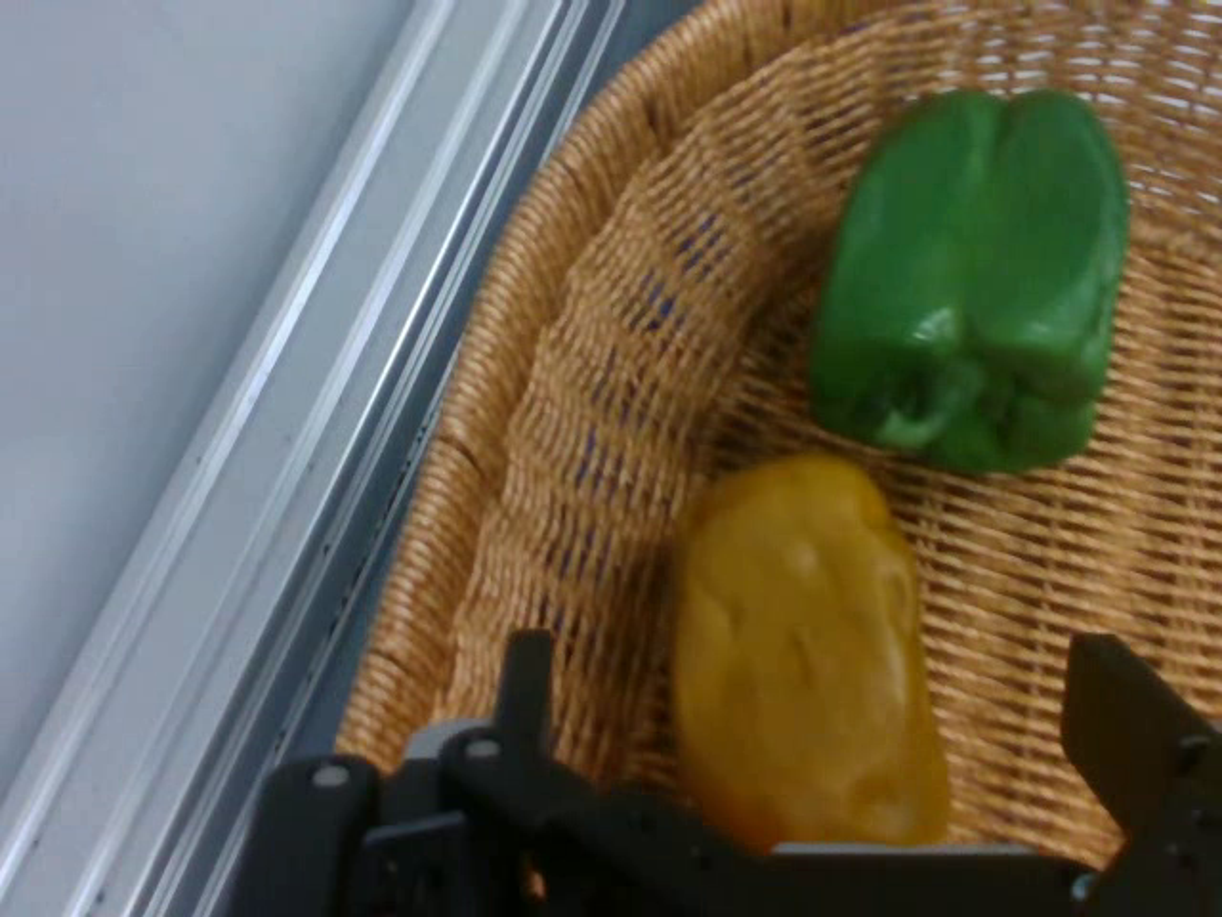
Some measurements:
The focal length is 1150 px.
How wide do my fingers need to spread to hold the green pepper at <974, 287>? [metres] 0.059 m.
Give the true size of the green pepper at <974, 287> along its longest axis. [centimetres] 8.7 cm.
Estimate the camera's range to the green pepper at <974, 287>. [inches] 9.6 in.
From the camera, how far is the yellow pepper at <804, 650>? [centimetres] 23.6 cm.
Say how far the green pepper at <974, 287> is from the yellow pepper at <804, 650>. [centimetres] 8.4 cm.
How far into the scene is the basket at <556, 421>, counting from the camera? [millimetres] 282 mm.
